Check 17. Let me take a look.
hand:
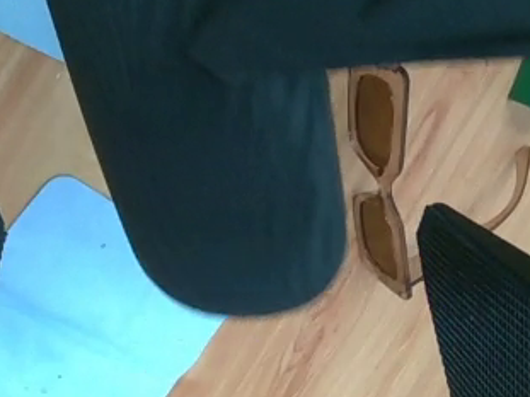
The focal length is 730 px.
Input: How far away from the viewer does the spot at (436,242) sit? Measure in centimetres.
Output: ~14.2 cm
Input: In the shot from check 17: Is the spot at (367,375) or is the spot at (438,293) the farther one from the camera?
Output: The spot at (367,375)
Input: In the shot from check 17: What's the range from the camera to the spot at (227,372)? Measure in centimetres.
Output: ~43.6 cm
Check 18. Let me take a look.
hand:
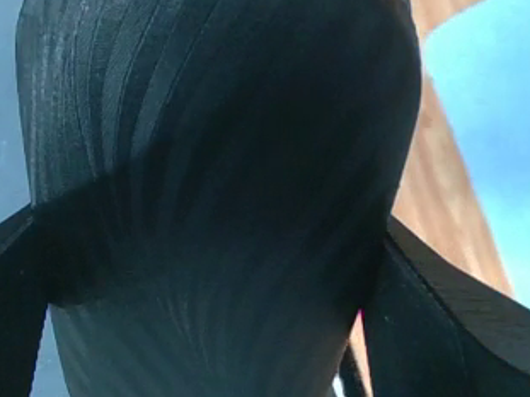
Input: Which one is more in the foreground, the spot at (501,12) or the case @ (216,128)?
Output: The case @ (216,128)
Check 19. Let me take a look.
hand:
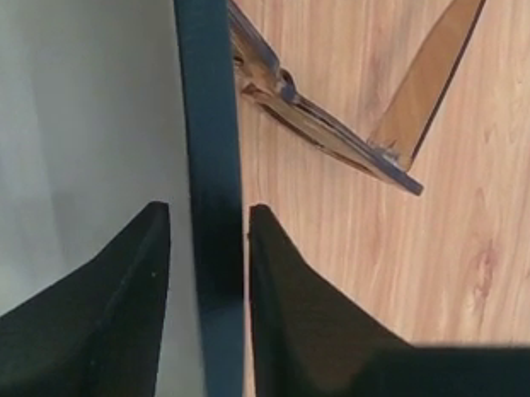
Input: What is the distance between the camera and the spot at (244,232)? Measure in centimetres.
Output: ~13.4 cm
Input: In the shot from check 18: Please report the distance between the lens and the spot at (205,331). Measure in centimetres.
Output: ~12.8 cm
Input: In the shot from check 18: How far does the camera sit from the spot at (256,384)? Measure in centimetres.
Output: ~13.6 cm
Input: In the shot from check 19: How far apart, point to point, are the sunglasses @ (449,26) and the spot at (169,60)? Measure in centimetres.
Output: ~19.8 cm
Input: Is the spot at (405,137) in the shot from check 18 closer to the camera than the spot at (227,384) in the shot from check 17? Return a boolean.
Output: True
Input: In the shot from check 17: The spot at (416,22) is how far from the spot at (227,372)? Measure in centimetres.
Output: ~32.5 cm
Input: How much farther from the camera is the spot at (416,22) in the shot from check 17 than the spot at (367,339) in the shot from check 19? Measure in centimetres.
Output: 6.1 cm
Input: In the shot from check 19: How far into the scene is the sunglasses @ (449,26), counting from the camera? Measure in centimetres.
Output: ~29.9 cm
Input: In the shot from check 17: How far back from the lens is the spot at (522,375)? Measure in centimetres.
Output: ~10.2 cm
